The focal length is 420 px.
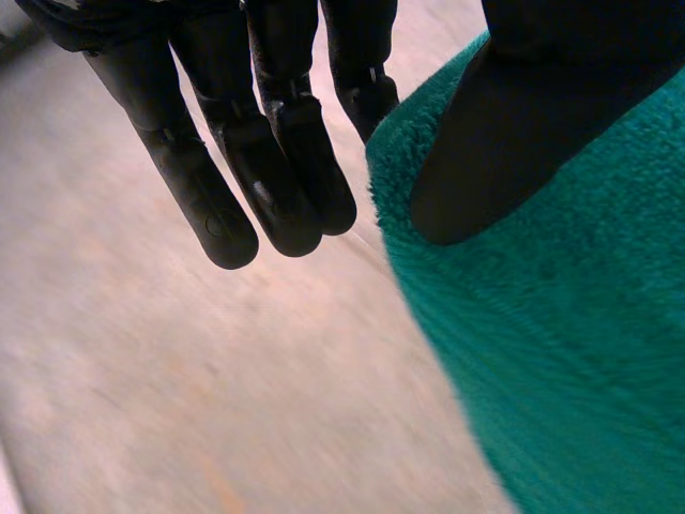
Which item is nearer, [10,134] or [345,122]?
[345,122]

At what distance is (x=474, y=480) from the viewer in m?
0.46

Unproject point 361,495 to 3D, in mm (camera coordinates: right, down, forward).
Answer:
(20, 267, 475)

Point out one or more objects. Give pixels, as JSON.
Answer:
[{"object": "towel", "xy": [566, 353]}]

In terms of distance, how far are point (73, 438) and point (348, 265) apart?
1.511ft

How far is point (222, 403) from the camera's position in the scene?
0.56 m

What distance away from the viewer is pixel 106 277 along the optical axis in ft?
2.30

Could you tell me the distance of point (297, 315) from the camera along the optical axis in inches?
23.29

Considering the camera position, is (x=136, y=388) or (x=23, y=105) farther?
(x=23, y=105)

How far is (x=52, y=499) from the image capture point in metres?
0.56

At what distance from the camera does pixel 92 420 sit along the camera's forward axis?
59.4cm

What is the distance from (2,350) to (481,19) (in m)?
1.01

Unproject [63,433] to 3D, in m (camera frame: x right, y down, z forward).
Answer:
(-0.400, 0.247, 0.595)

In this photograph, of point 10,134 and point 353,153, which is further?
point 10,134

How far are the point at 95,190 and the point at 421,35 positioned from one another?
2.258 ft

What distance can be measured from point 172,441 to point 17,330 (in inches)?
14.63

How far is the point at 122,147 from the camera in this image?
0.84 meters

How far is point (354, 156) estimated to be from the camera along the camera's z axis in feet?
2.26
